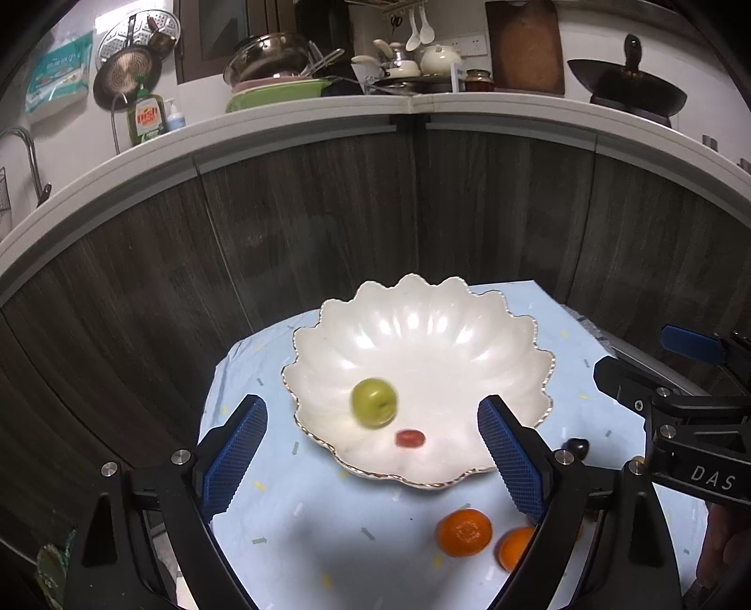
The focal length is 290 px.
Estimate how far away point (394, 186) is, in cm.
57.2
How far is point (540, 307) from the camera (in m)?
0.411
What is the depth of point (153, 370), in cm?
37.5
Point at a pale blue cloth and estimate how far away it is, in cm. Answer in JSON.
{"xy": [301, 516], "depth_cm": 21.9}
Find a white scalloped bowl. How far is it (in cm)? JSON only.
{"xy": [418, 329], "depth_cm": 39.3}
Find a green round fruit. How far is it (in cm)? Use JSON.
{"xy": [374, 402], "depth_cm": 26.7}
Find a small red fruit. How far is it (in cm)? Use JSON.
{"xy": [409, 438], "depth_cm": 26.5}
